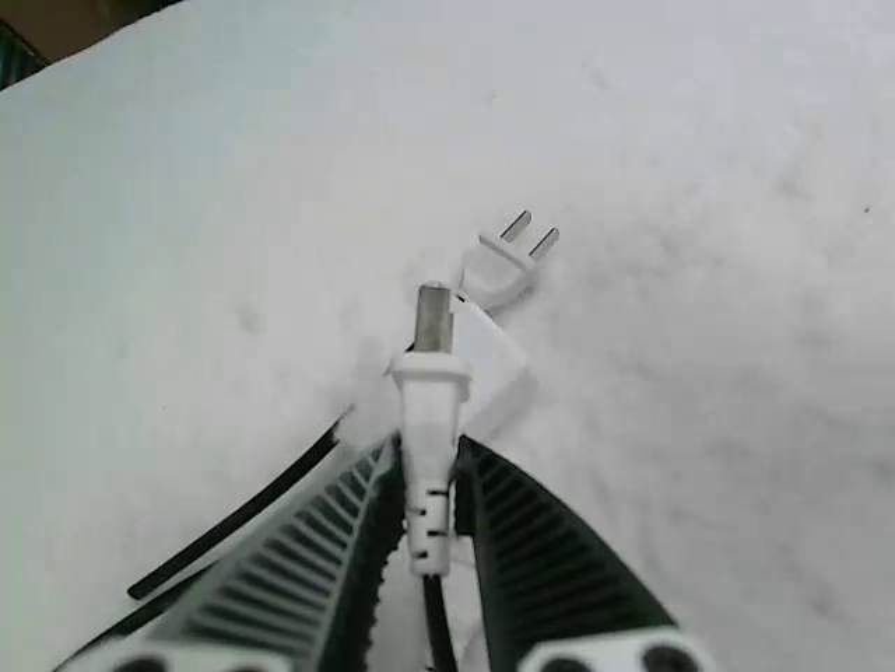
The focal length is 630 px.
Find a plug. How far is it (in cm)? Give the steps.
Position in the image: (498, 272)
Edge pixels: (480, 241), (535, 280)
Span in the image = √((535 - 480)² + (280 - 241)²) = 67 px
Real span ≈ 2.3 cm
Distance from the camera = focal length × real span / span in the image = 630 × 2.3 / 67 = 21.6 cm
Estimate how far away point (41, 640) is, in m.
0.204
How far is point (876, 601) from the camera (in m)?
0.145
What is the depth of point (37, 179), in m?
0.328
